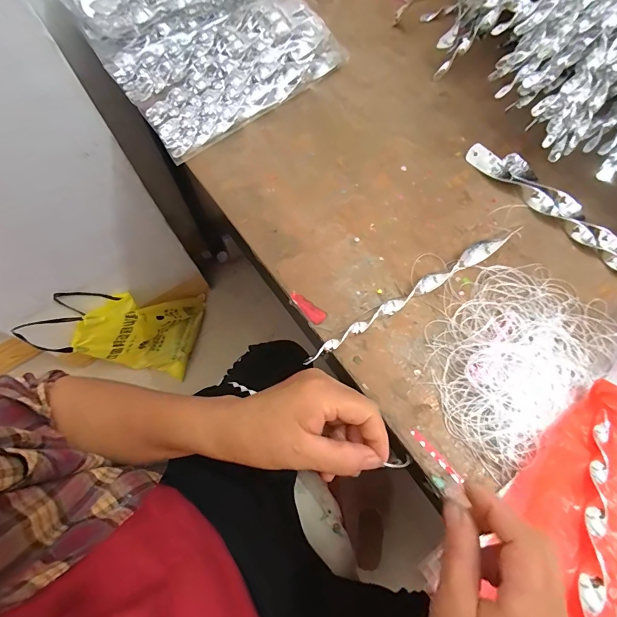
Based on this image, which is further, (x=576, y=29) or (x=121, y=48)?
(x=121, y=48)

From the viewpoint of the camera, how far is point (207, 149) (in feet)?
1.68

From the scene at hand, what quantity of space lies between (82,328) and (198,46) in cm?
67.8

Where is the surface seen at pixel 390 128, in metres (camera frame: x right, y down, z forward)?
(0.118, -0.258, 0.531)

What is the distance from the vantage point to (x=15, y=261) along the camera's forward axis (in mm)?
791

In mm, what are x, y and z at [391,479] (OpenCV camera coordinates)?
(216, 448, 966)

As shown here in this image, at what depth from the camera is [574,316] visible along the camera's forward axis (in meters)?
0.40

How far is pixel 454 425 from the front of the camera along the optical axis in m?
0.36

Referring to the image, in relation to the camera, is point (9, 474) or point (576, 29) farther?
point (576, 29)

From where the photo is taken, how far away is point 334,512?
53.6 centimetres

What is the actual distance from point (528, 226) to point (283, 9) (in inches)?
19.56

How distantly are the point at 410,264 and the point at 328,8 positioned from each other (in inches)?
20.53

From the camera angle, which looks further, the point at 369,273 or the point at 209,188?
the point at 209,188

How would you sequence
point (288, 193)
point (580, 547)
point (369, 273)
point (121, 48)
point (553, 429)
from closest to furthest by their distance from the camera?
1. point (580, 547)
2. point (553, 429)
3. point (369, 273)
4. point (288, 193)
5. point (121, 48)

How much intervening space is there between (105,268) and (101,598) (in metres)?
0.84

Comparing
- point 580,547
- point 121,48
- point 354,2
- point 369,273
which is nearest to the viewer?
point 580,547

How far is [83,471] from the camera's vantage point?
0.861ft

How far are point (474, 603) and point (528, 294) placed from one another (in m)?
0.32

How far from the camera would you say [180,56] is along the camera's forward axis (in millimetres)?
552

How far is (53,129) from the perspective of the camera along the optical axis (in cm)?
61.1

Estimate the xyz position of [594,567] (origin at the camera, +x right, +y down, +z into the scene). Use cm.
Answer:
(22.7, 20.7, 29.5)

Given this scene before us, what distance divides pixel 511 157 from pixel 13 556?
597mm

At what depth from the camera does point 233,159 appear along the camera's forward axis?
50.4 cm
